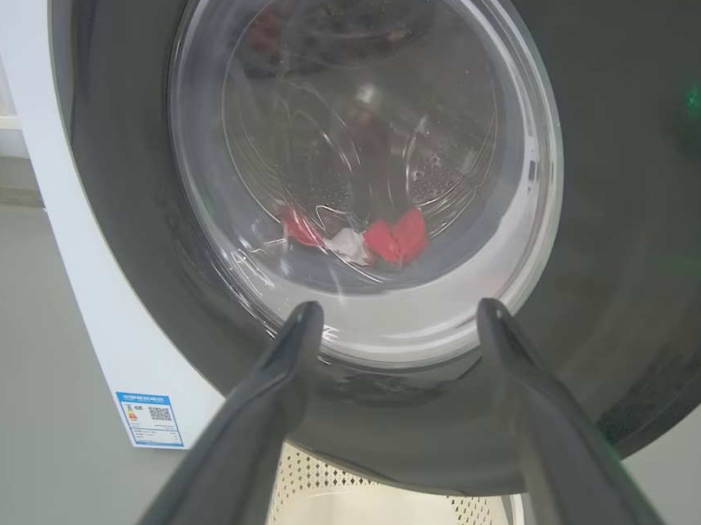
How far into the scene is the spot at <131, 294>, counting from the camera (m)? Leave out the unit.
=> 0.457
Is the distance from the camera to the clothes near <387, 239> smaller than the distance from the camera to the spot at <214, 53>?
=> no
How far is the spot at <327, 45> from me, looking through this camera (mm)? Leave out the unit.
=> 370
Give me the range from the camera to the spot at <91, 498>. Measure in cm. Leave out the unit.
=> 56.2
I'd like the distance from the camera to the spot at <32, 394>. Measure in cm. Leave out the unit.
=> 71.9
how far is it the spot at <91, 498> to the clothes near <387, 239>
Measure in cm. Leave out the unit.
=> 54.1
